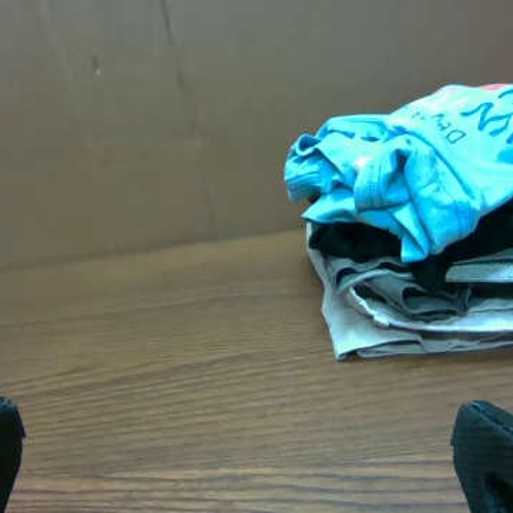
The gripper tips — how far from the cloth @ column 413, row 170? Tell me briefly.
Close to 0.280 m.
